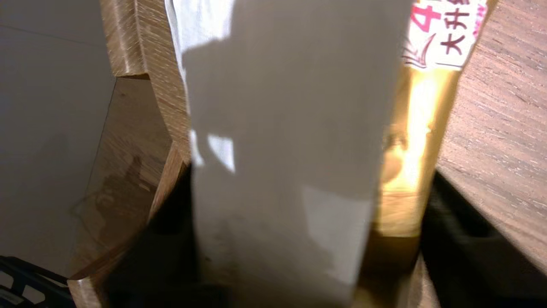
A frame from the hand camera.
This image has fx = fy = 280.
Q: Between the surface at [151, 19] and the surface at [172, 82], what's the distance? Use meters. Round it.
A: 0.04 m.
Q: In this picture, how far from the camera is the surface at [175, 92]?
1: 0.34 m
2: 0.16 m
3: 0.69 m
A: 2
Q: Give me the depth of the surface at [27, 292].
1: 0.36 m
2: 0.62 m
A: 1
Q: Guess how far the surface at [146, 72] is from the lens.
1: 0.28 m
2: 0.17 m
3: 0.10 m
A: 2
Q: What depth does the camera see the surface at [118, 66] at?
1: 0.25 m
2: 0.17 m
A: 2
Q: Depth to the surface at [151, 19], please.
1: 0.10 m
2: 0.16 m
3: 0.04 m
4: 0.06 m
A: 2
